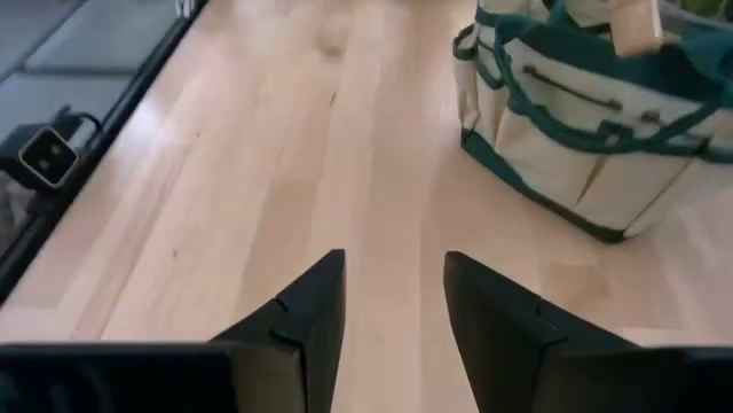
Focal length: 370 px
| sensor-to-bag @ (584, 137) distance | 9 inches |
| sensor-to-surface at (417, 314) distance | 11 inches |
| sensor-to-surface at (434, 373) distance | 10 inches |
